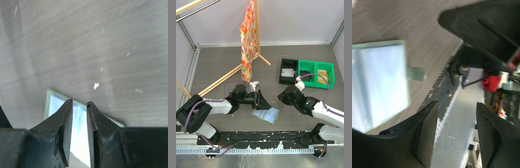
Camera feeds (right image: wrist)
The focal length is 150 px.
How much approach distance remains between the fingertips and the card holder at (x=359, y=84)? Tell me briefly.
Approximately 0.023 m.

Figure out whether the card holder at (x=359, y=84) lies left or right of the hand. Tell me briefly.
Should be left.

